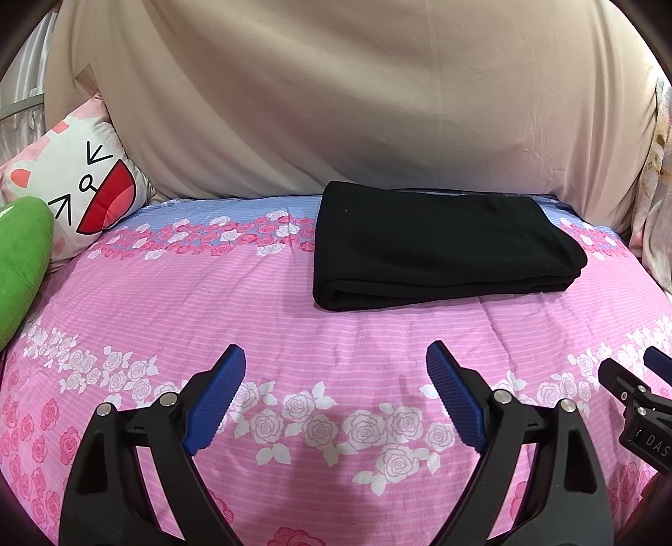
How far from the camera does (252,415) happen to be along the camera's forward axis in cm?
14.2

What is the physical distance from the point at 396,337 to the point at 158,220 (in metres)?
0.507

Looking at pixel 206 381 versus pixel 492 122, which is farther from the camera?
pixel 492 122

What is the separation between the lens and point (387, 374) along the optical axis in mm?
163

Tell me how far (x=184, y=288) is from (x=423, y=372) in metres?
0.254

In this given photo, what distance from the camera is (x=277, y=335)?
201mm

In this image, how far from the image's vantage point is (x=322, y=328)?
0.205 metres

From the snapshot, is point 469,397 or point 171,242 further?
point 171,242

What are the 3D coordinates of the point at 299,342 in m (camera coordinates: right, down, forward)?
(-0.027, 0.052, 0.194)

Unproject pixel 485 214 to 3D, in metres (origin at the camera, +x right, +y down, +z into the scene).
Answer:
(0.176, -0.070, 0.258)

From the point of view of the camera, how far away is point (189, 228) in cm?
39.9

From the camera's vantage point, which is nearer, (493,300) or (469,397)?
(469,397)

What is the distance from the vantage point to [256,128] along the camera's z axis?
35.9cm

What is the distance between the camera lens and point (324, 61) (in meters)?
0.254

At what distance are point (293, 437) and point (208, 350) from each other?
3.96 inches

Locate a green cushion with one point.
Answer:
(20, 266)

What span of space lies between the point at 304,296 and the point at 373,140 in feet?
0.843

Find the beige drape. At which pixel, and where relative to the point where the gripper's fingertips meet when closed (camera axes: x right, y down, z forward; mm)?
(336, 93), offset (3, -282, 159)

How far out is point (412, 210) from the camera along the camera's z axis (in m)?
0.272
